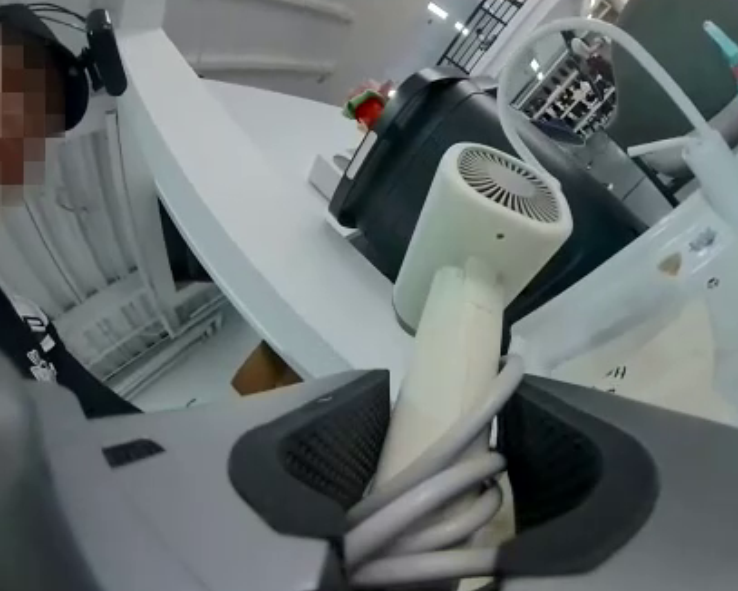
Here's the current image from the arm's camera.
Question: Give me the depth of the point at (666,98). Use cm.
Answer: 21.5cm

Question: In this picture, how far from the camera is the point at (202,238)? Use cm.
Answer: 71.6cm

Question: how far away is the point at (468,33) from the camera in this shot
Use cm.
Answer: 375.9cm

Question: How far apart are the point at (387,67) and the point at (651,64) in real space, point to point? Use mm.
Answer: 6501mm

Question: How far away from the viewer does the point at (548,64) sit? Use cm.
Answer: 326.6cm

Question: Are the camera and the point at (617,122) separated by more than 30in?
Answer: No

